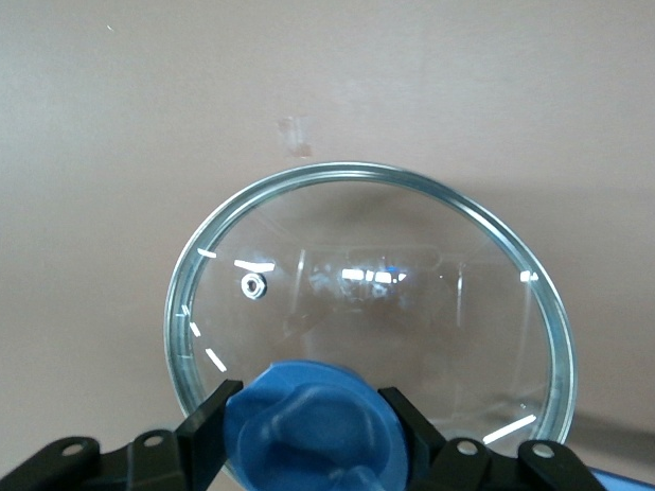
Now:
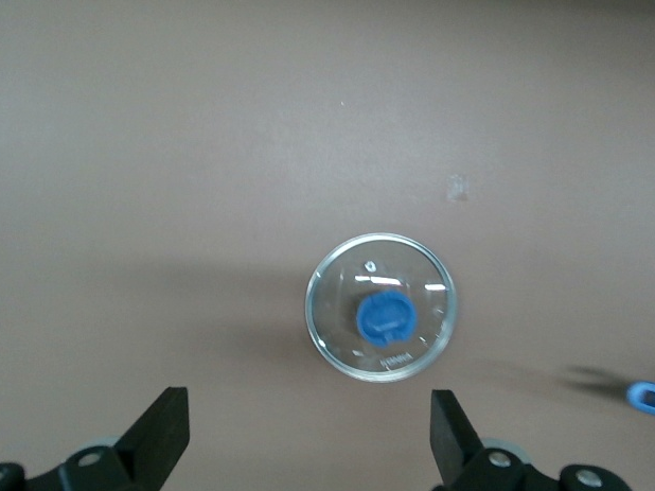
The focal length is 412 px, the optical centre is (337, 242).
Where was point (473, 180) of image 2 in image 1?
[317, 125]
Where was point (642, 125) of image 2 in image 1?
out of view
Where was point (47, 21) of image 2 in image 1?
out of view
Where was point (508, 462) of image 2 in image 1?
on the gripper
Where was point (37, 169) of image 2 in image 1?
out of view
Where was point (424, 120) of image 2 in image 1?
[228, 36]
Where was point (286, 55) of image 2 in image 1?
out of view
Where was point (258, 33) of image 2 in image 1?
out of view
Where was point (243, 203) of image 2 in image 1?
[20, 188]
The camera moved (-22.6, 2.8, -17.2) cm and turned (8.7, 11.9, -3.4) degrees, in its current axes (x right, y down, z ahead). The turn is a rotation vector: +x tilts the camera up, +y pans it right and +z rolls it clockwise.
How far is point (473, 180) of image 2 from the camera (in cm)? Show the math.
In image 1: (317, 125)
Lens distortion: small
With the camera's turn undone = (317, 125) rotated by (-8.7, -11.9, 3.4) degrees = (236, 184)
Shift in x = 236 - 473 = -237 px
Pixels from centre = 236 - 337 = -101 px
Depth = (focal length * move right - pixels from centre * move ahead) / shift = (412 * (-22.6) - (-101) * (-17.2)) / (-237) = (-9311.2 - 1737.2) / (-237) = -11048.4 / (-237) = 46.6 cm
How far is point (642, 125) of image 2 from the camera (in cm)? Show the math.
In image 1: out of view, so can't triangulate
Depth ~ 46.9 cm
